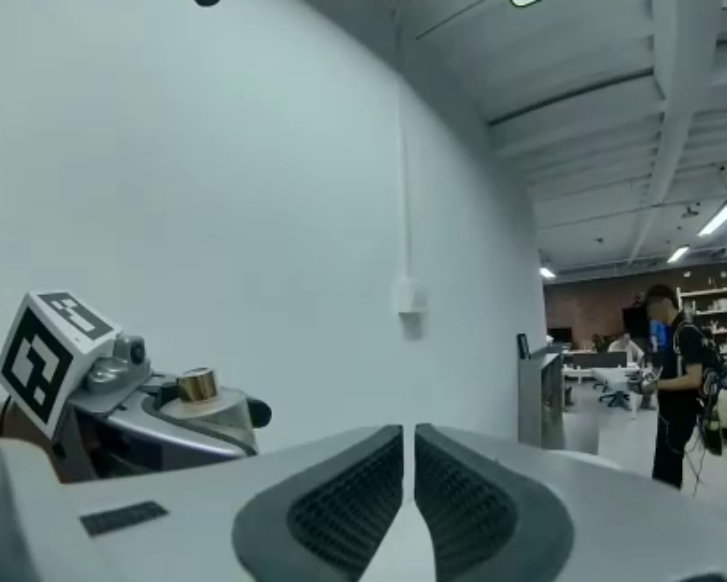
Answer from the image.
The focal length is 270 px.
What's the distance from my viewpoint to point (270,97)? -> 50.6 centimeters
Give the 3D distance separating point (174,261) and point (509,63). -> 160.6 centimeters
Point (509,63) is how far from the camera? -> 99.4 centimeters
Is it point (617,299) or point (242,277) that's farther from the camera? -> Point (617,299)
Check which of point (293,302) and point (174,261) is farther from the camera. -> Point (293,302)
